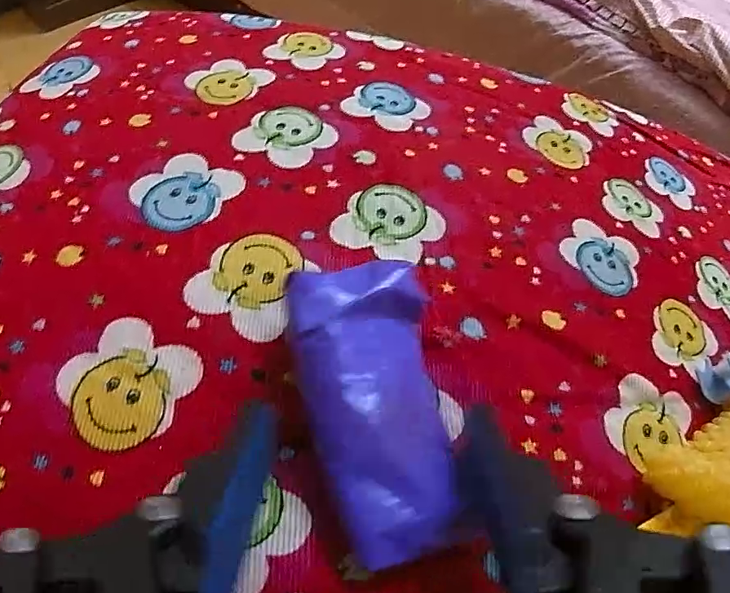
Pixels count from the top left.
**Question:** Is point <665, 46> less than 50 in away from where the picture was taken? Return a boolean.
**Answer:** True

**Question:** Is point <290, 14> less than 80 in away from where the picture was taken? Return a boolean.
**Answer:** True

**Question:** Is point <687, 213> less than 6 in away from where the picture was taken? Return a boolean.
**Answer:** False

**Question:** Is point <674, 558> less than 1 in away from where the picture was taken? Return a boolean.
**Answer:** False

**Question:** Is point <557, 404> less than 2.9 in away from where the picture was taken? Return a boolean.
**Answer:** False

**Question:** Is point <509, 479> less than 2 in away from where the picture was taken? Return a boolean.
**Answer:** False

